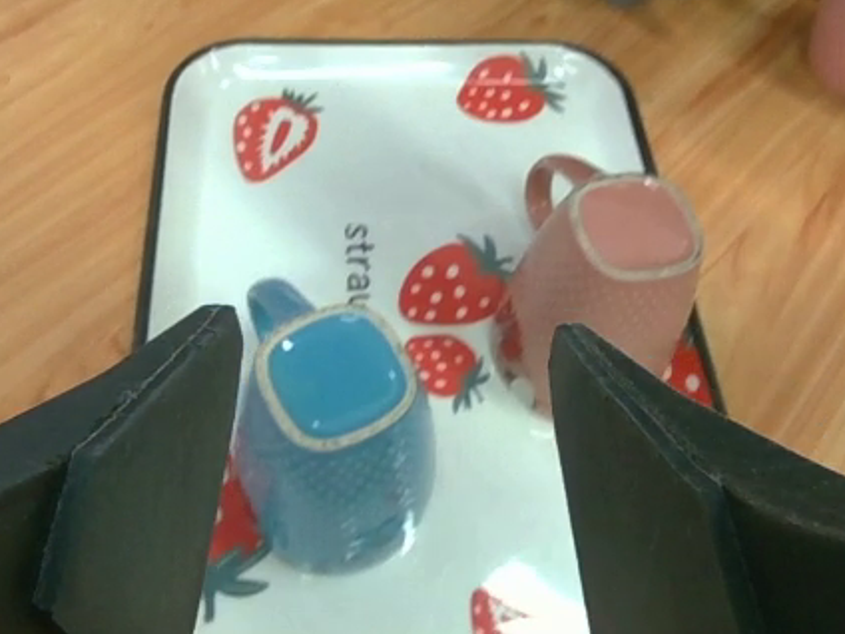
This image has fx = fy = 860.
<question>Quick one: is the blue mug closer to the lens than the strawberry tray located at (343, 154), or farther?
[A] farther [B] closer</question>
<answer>B</answer>
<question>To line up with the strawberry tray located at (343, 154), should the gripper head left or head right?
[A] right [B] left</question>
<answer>B</answer>
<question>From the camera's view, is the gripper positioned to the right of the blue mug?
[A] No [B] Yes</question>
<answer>B</answer>
